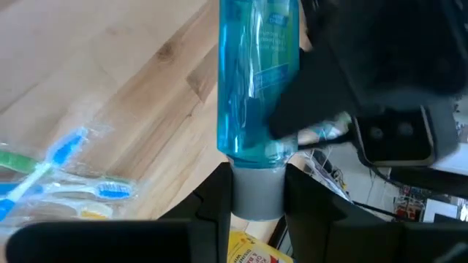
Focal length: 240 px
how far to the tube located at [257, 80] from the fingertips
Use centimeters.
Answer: 4.3 centimetres
